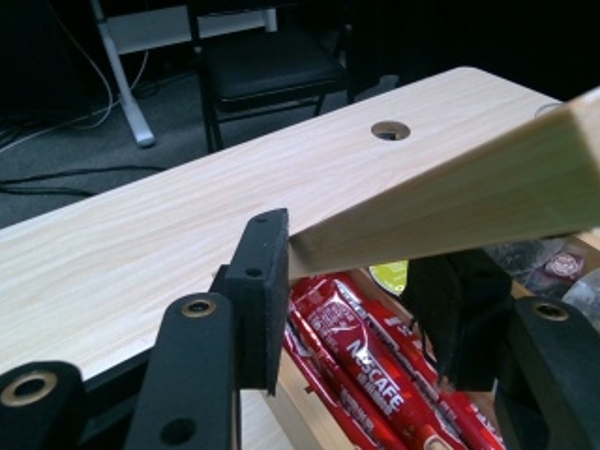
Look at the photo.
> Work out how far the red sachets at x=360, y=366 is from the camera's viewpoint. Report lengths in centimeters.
approx. 20.0 centimeters
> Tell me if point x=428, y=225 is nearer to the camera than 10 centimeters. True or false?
true
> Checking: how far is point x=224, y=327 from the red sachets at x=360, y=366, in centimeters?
approx. 15.0 centimeters
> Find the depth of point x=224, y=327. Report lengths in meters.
approx. 0.066 meters
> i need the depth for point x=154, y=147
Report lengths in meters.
approx. 1.675 meters
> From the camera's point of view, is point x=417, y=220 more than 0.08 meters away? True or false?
false
